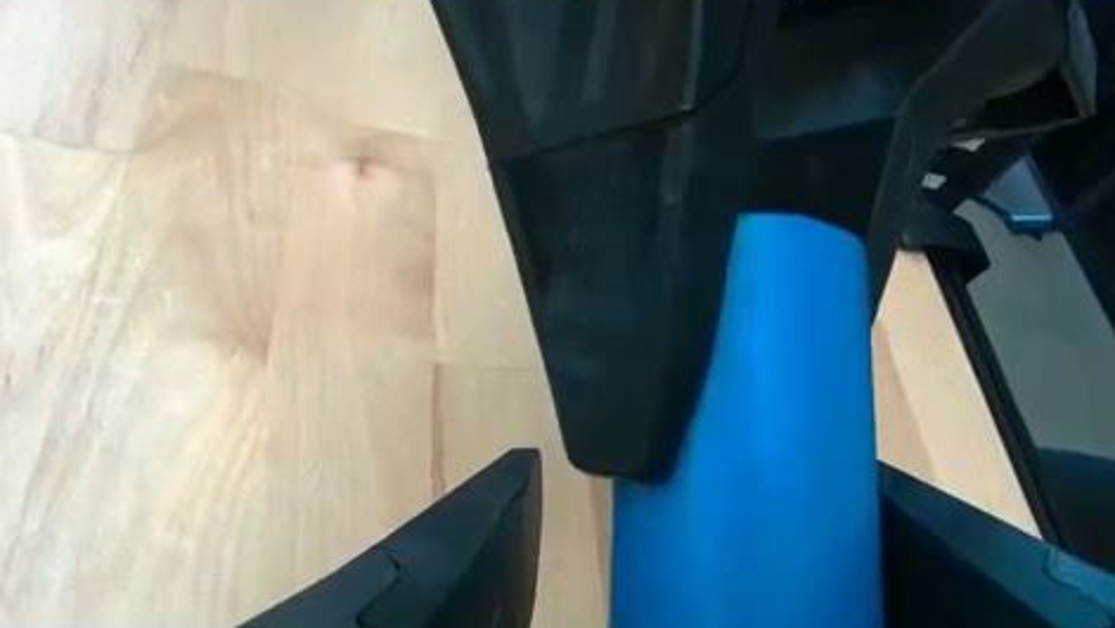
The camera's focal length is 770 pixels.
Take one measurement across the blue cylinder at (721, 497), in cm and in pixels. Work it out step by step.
Actual size ≈ 2.8 cm
Edges: (616, 497), (877, 497)
Apparent size = 877 - 616 = 261 px
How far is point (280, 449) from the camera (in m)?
0.203
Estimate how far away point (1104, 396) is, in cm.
181.1
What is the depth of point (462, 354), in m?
0.241
